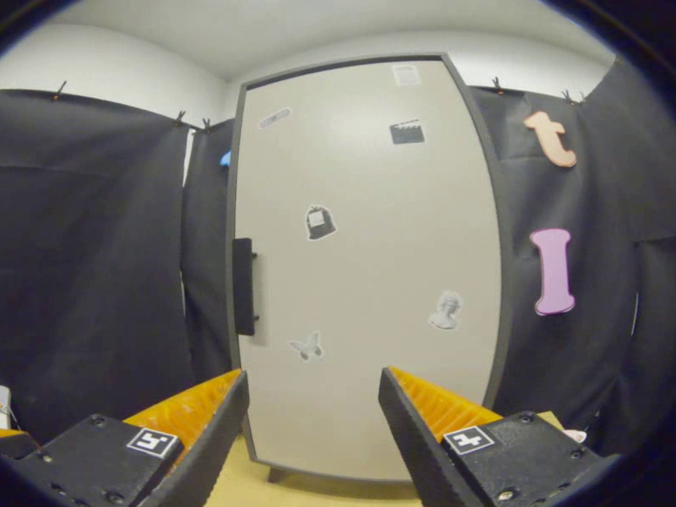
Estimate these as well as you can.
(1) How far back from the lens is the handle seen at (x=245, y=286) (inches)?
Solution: 14.7
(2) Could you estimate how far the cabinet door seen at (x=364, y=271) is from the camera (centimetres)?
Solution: 34.6
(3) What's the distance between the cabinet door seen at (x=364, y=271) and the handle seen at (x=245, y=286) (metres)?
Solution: 0.173
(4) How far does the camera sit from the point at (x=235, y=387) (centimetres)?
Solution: 11.7
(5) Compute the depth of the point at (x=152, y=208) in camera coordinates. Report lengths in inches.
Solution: 35.1
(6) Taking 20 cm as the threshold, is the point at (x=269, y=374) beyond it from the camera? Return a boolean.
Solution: True
